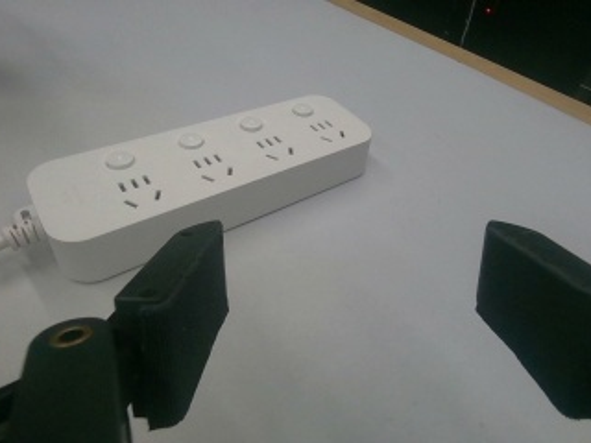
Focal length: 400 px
Question: Can you see the power strip?
Answer: yep

Question: distance from camera to the spot at pixel (438, 24)? Answer in inches.
Answer: 78.9 inches

Question: At what distance from the camera does the spot at pixel (458, 283) appear? Answer in inches.
Answer: 9.0 inches

